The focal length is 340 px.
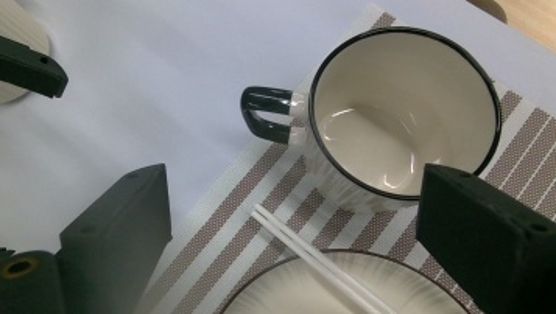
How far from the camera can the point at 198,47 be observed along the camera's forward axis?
0.28 meters

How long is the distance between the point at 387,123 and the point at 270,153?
9.2cm

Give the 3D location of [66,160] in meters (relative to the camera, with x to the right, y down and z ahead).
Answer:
(-0.170, 0.003, 0.263)

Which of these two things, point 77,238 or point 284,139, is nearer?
point 77,238

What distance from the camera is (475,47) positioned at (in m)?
0.28

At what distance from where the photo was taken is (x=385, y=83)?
22.2cm

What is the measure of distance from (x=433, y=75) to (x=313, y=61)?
0.11 meters

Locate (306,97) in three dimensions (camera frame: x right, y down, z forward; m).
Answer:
(0.015, -0.032, 0.181)

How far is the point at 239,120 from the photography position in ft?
0.87

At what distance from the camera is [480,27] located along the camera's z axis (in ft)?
0.92

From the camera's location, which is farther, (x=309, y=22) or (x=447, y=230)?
(x=309, y=22)

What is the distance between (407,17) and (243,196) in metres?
0.20

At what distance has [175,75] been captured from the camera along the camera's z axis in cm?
27.8

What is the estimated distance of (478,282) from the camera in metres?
0.07

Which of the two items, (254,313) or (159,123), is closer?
(254,313)

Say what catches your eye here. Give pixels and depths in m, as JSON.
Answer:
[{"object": "mug", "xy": [402, 115], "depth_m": 0.248}]

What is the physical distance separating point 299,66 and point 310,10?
0.175 ft

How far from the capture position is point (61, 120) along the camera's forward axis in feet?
0.89
